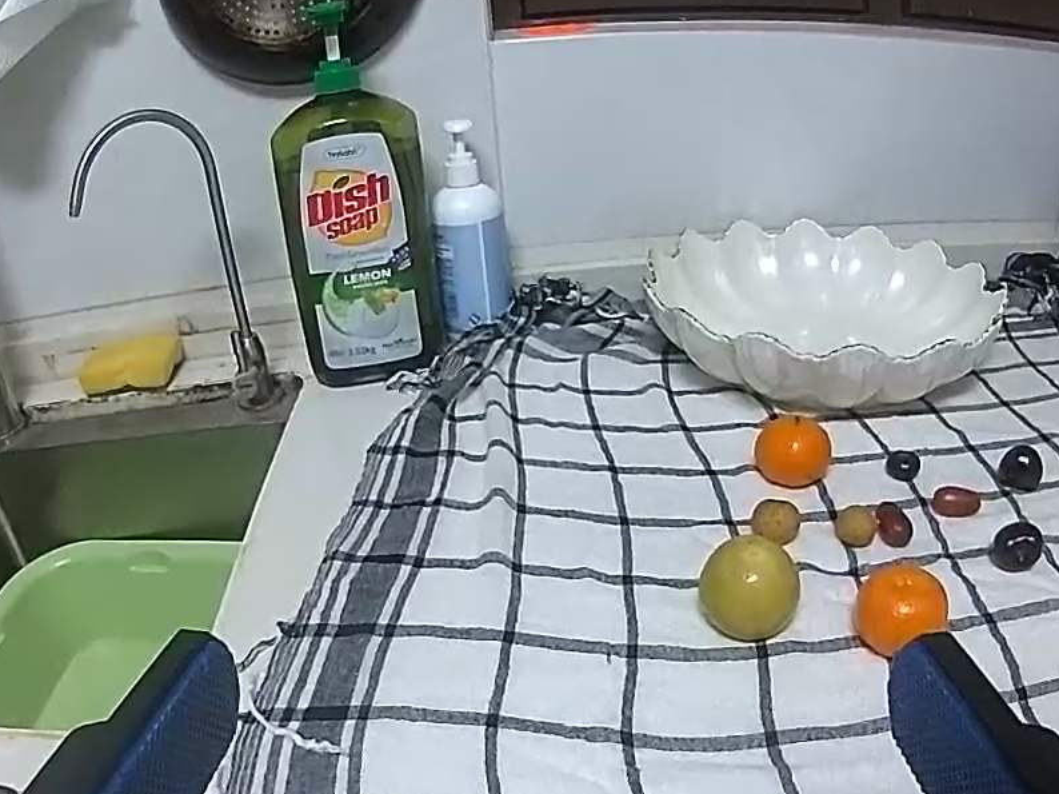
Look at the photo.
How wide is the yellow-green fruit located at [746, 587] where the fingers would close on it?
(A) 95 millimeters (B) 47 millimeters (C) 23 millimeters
B
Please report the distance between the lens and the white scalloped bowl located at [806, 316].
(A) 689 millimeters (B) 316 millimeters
A
